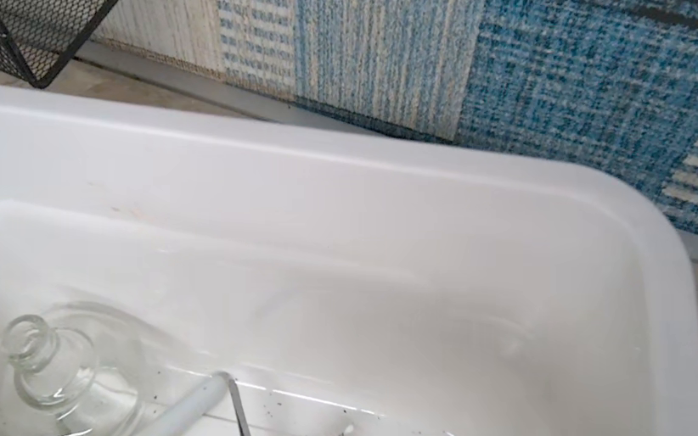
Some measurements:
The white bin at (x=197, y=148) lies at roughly 7.7 in from the camera.
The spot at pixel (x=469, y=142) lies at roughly 17.4 in from the camera.
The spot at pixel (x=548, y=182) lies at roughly 7.2 in from the camera.
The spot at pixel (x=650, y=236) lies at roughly 6.8 in from the camera.
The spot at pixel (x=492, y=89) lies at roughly 16.0 in from the camera.
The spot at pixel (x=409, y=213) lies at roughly 7.6 in from the camera.
